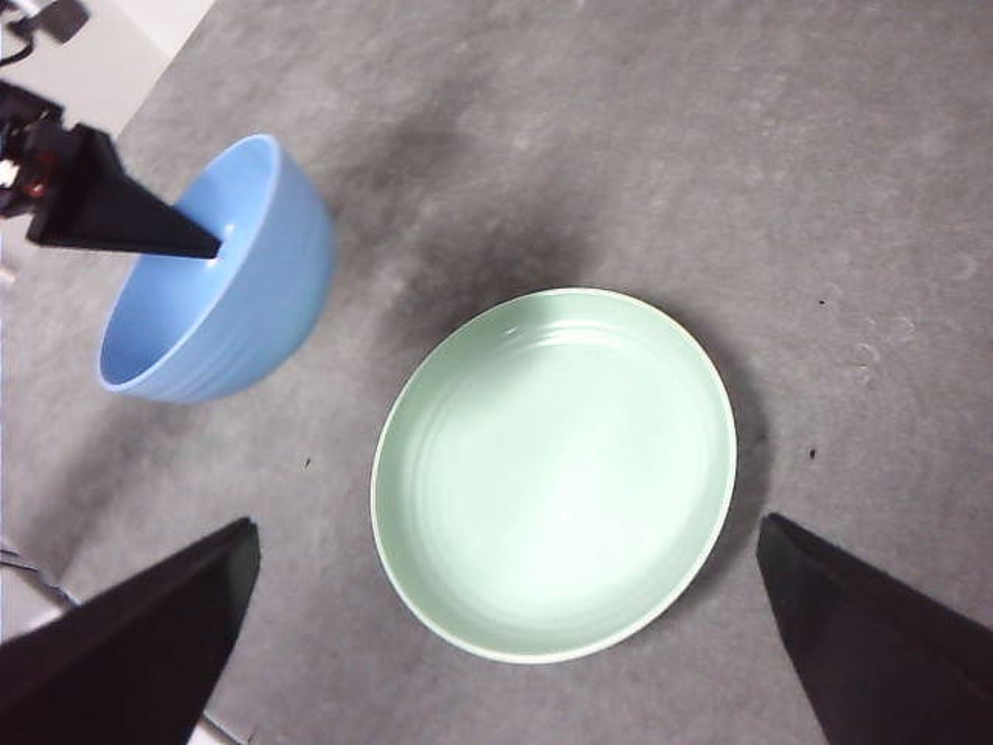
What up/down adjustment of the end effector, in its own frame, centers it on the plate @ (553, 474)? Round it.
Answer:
Move the gripper 11 cm down.
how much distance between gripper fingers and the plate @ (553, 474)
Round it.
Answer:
25 cm in a straight line.
